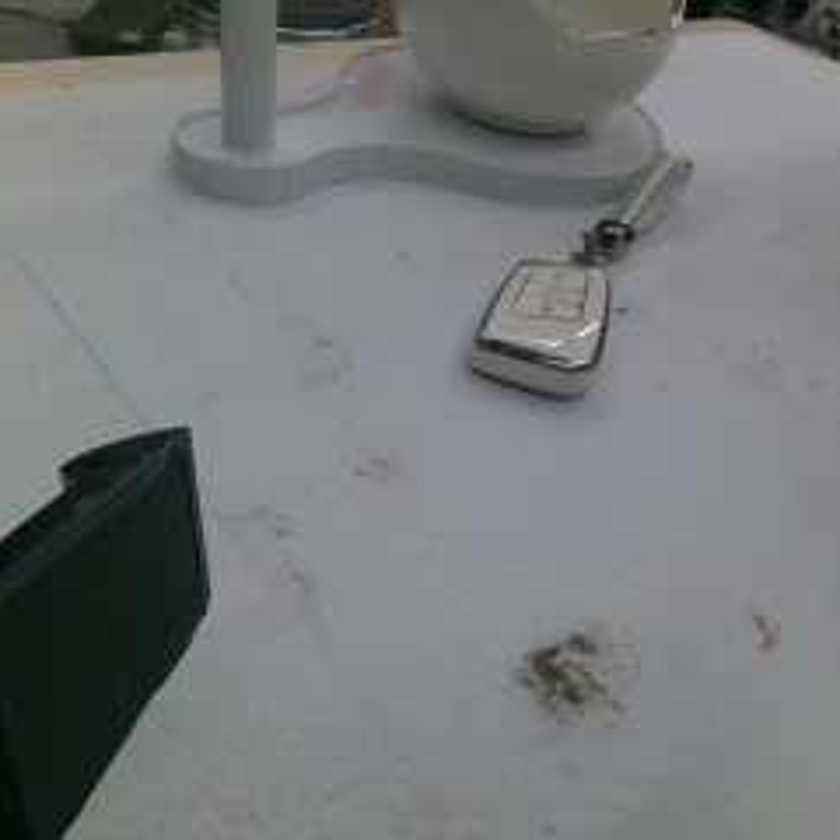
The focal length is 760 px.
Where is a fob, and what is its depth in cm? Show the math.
Location: (540, 337)
Endpoints: (491, 305), (605, 340)
Apparent span = √((605 - 491)² + (340 - 305)²) = 119 px
True span ≈ 3.8 cm
Depth = focal length × true span / apparent span = 760 × 3.8 / 119 = 24.3 cm
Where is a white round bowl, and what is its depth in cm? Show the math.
Location: (540, 64)
Endpoints: (421, 66), (659, 66)
Apparent span = 659 - 421 = 238 px
True span ≈ 10.7 cm
Depth = focal length × true span / apparent span = 760 × 10.7 / 238 = 34.2 cm
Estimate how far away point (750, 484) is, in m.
0.226
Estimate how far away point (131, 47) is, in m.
1.830
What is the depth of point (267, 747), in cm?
14.3
